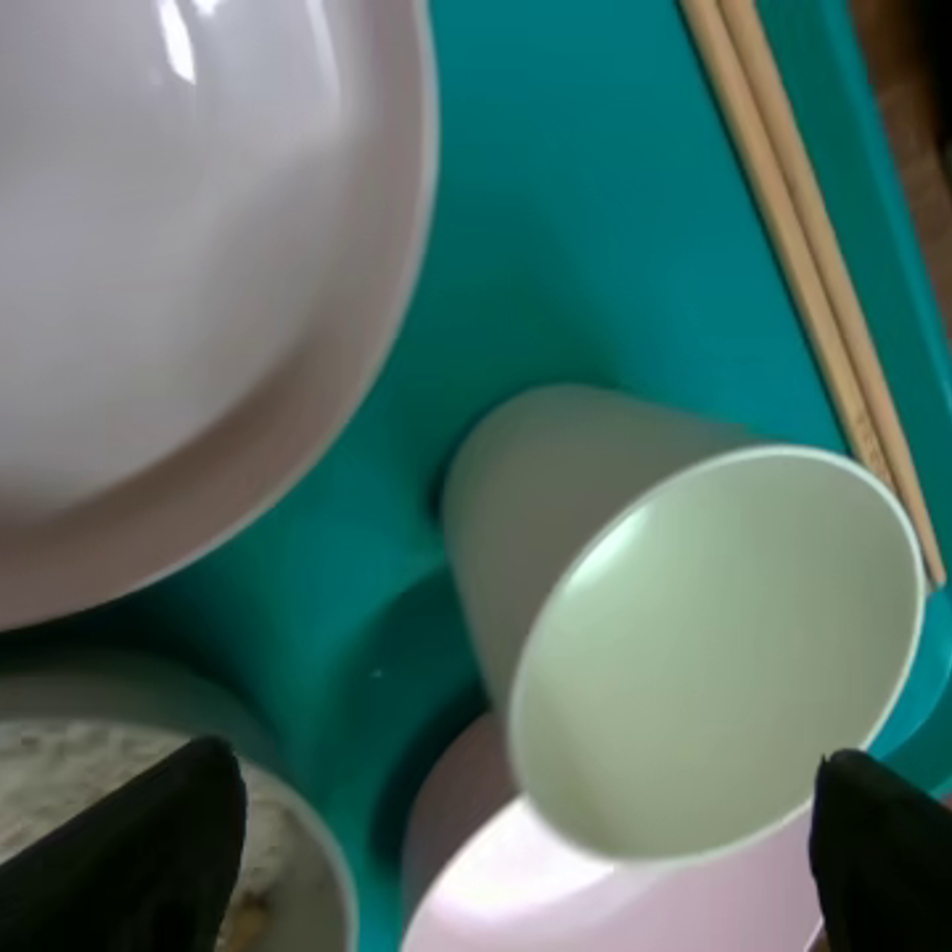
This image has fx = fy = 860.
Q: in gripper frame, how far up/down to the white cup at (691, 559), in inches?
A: 1.2 in down
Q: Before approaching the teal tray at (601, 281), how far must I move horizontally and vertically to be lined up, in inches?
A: 0.7 in right; 1.0 in up
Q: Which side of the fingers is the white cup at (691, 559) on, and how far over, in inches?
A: 1.4 in right
